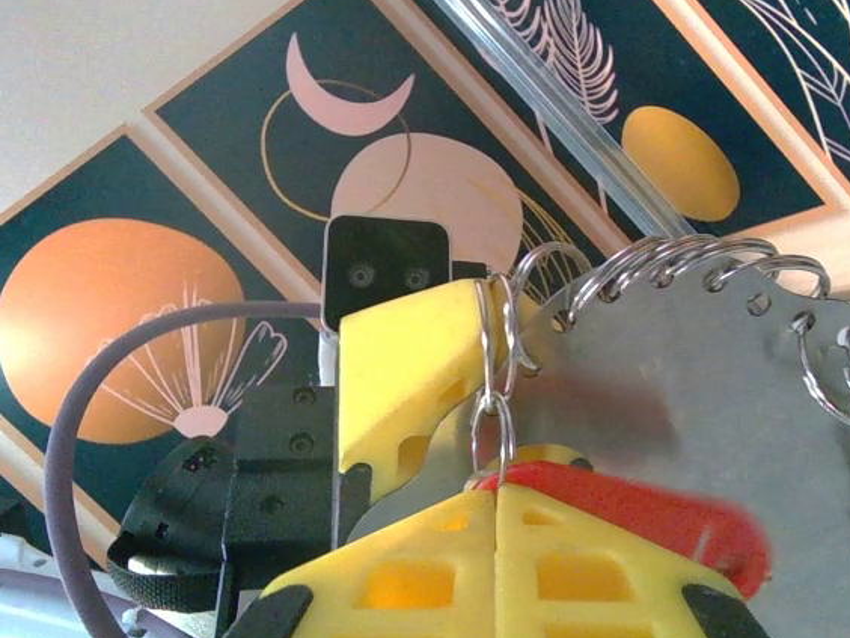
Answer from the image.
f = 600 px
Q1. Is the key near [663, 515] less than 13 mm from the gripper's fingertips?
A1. No.

